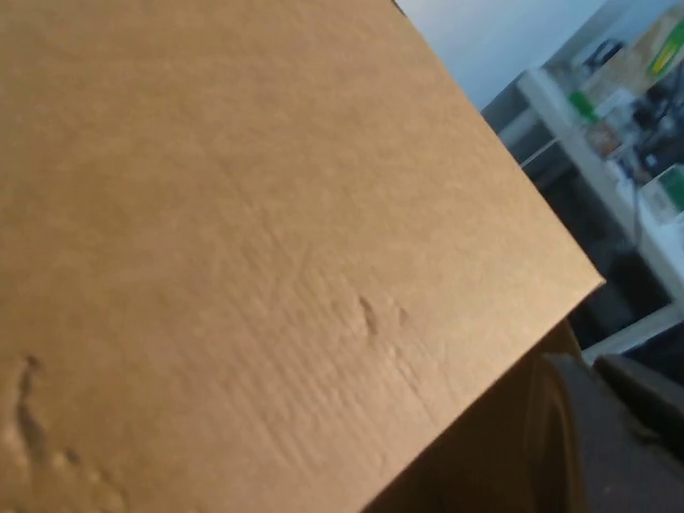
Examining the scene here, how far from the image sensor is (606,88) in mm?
1177

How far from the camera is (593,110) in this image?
1.195 metres

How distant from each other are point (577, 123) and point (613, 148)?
0.077 meters

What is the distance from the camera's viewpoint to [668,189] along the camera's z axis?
1.169 metres

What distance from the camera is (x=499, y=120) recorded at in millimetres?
1189

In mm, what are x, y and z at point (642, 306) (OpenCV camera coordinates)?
(623, 90, 1369)

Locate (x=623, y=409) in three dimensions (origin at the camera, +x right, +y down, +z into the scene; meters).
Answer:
(0.040, 0.021, 0.093)

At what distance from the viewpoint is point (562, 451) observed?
0.098m

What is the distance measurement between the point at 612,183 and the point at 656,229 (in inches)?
4.55

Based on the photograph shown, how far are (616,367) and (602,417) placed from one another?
2.0 cm

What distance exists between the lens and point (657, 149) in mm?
1236

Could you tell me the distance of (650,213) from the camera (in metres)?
1.167

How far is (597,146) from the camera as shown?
1.165 metres

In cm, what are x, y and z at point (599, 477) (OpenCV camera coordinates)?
(3.0, 2.5, 7.6)

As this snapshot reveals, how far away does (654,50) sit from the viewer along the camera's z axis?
3.641 feet
